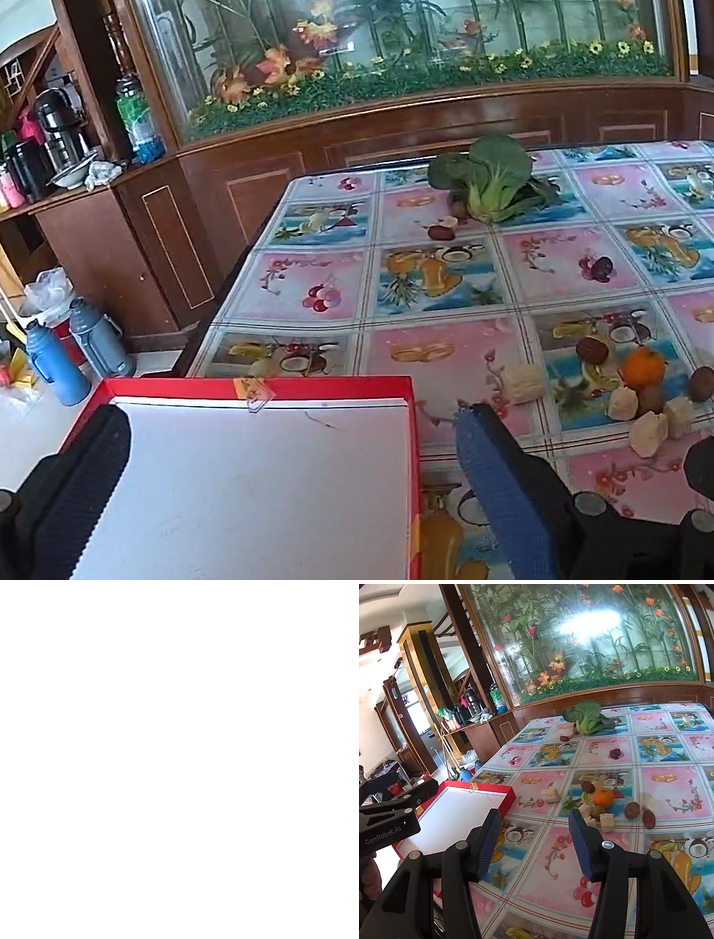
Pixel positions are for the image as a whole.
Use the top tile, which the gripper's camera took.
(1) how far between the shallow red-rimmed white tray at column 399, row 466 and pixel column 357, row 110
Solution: It's about 112 centimetres.
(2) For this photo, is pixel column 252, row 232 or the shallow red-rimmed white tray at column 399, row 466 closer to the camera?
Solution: Should be the shallow red-rimmed white tray at column 399, row 466.
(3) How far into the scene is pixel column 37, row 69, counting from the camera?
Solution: Close to 133 centimetres.
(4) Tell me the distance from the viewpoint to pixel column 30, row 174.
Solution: I'd say 120 centimetres.
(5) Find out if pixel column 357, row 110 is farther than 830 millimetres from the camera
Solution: Yep.
